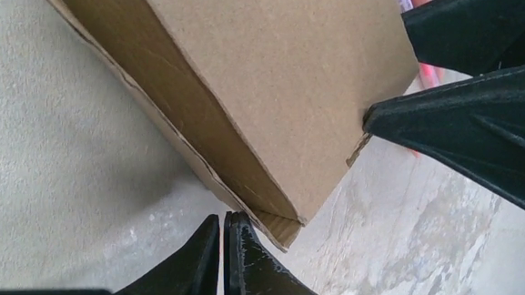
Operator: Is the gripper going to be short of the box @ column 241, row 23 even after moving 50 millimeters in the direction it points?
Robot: no
